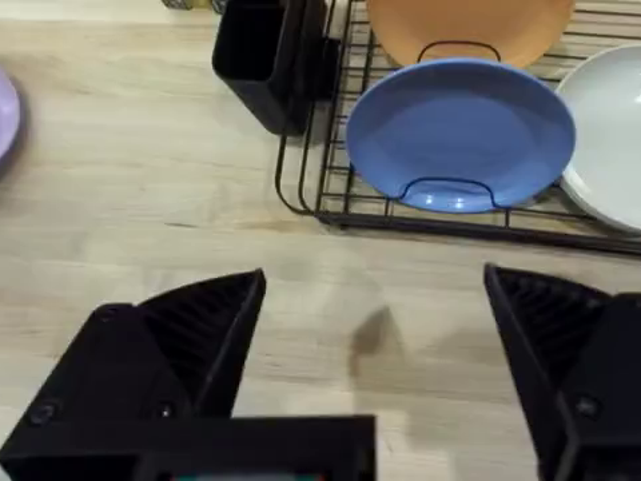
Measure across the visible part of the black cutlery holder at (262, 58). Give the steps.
Physical size ≈ 9.2 cm
Edges: (213, 52), (315, 70)
Size in pixels = √((315 − 213)² + (70 − 52)²) = 104 px
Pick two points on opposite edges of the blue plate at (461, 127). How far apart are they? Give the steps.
Physical size ≈ 17.2 cm
Edges: (346, 135), (574, 135)
Size in pixels = 574 − 346 = 228 px
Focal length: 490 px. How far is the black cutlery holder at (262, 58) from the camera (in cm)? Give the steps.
Depth = focal length × physical size / size in pixels = 490 × 9.2 / 104 = 43.3 cm
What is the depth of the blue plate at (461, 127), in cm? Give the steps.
Depth = focal length × physical size / size in pixels = 490 × 17.2 / 228 = 37.0 cm
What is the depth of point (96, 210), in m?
0.49
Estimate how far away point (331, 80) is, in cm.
49.2
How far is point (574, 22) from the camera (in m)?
0.51
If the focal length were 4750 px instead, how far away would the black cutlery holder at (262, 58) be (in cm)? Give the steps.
Depth = focal length × physical size / size in pixels = 4750 × 9.2 / 104 = 420.2 cm
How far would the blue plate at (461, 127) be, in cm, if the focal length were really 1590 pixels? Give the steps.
Depth = focal length × physical size / size in pixels = 1590 × 17.2 / 228 = 119.9 cm
